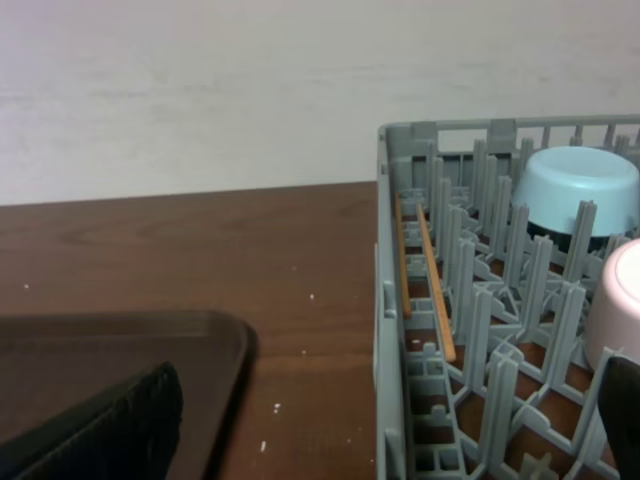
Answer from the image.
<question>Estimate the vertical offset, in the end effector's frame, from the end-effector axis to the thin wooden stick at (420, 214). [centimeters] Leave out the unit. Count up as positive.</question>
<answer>-10.6</answer>
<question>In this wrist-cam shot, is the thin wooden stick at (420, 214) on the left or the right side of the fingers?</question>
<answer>right</answer>
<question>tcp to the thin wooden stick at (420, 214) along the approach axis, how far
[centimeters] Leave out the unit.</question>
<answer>38.0</answer>
